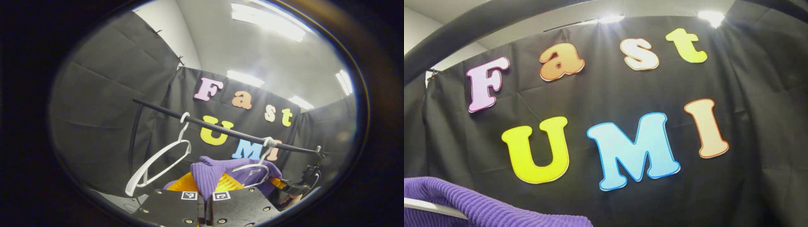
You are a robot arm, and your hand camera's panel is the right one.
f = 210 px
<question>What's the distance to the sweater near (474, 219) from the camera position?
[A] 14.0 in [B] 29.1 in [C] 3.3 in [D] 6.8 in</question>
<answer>C</answer>
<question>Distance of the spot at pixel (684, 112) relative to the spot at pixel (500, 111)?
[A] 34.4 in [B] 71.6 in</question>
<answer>A</answer>
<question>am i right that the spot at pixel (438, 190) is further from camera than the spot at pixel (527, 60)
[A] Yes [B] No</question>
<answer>B</answer>
